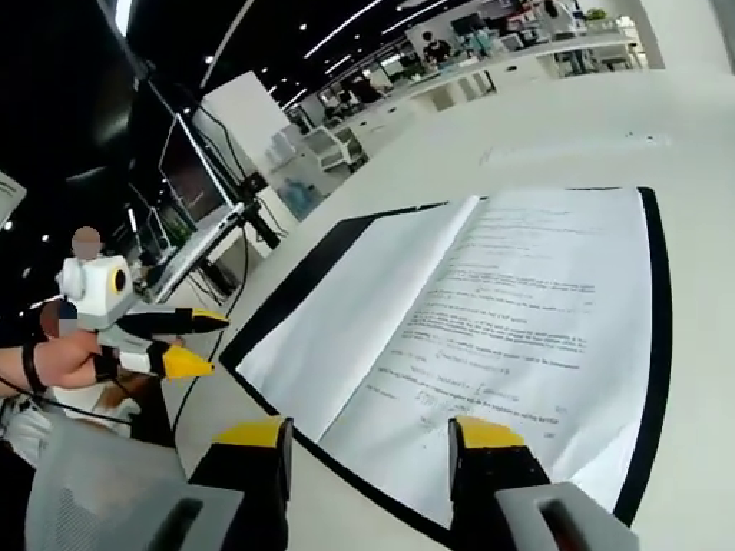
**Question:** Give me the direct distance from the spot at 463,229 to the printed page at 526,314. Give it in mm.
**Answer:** ~131 millimetres.

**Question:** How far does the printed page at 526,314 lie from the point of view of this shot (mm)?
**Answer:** ~178 millimetres.

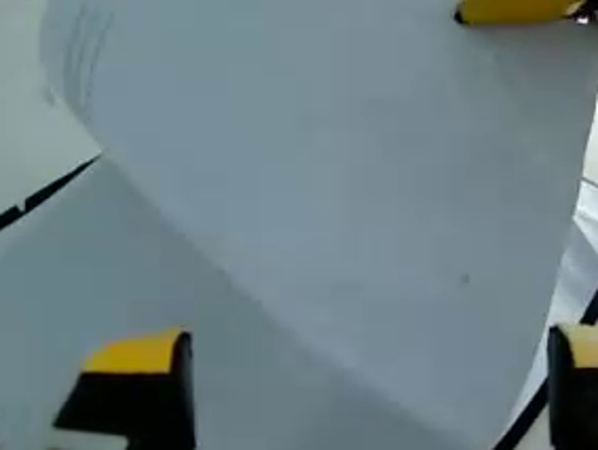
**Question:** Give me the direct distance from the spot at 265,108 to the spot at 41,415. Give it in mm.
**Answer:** ~196 millimetres.

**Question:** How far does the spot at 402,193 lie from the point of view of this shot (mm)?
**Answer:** ~161 millimetres.

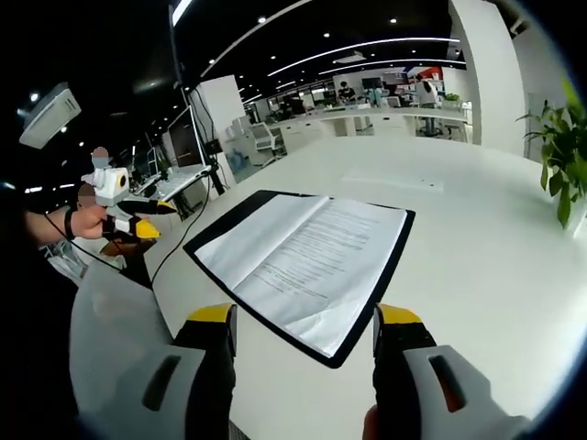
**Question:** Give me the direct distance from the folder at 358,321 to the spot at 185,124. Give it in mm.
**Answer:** ~777 millimetres.

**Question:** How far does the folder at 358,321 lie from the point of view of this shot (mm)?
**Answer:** ~203 millimetres.

